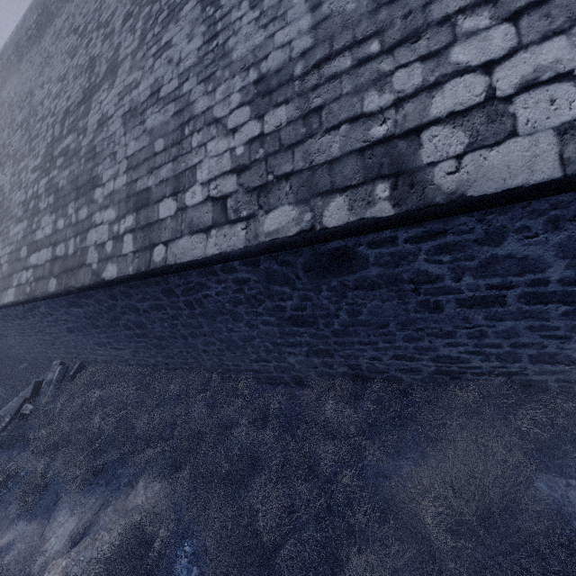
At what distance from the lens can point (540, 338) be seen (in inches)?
107

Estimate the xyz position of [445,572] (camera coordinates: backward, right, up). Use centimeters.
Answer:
(-241, 132, -238)

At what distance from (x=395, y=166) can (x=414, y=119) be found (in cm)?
38

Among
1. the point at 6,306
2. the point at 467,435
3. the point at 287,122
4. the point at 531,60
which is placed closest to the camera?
the point at 531,60

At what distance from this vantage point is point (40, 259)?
586cm

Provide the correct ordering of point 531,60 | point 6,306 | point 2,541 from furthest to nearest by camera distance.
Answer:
point 6,306
point 2,541
point 531,60

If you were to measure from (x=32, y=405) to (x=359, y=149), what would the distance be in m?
10.4

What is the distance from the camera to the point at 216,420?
476cm

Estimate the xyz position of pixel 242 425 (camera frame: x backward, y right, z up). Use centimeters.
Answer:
(-437, -69, -208)

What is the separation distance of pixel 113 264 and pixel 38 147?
537 cm

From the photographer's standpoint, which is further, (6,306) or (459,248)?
(6,306)

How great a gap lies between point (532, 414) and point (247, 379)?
4069 mm

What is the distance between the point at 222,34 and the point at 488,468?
18.9ft

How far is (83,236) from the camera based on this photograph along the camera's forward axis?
4.99 metres

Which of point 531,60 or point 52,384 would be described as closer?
point 531,60

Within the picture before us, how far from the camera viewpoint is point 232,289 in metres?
3.81

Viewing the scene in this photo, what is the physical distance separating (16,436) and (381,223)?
31.1ft

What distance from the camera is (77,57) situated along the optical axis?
21.1 ft

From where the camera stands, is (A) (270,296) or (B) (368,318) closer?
(B) (368,318)

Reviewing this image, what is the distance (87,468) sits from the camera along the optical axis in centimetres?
508

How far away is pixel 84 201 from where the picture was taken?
511 cm

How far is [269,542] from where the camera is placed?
310cm

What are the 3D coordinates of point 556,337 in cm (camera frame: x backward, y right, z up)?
(-266, 248, -45)
